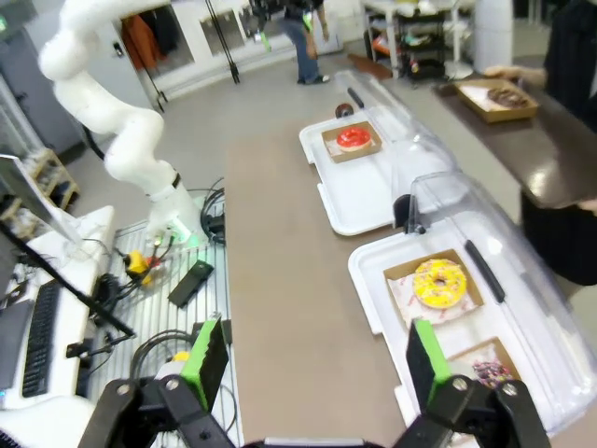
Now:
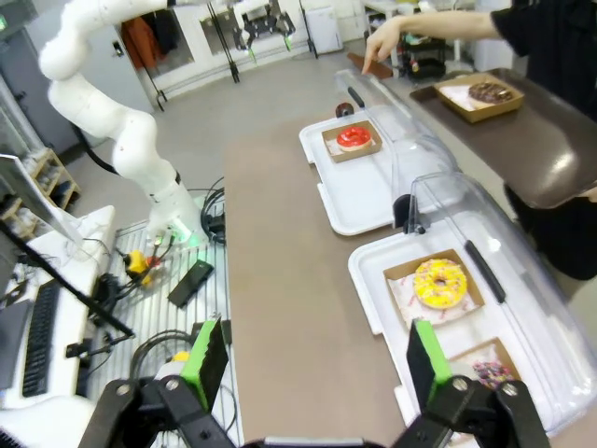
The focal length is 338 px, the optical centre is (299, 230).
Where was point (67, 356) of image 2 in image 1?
[68, 355]
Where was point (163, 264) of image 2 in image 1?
[163, 264]
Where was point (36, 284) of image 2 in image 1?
[37, 284]
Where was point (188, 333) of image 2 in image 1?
[189, 333]
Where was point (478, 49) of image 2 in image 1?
[478, 50]
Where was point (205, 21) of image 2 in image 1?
[205, 21]
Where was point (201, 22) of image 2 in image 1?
[202, 23]
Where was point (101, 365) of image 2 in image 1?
[101, 365]
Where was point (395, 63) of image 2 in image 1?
[394, 64]
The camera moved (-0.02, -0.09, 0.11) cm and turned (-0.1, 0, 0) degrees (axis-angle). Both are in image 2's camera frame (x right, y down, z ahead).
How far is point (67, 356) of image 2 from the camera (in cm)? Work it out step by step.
Match in image 1: (68, 355)
Lens distortion: too large to triangulate
Depth: about 74.0 cm
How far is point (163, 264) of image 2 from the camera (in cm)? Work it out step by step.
Match in image 1: (163, 264)
Lens distortion: too large to triangulate
Depth: about 99.3 cm
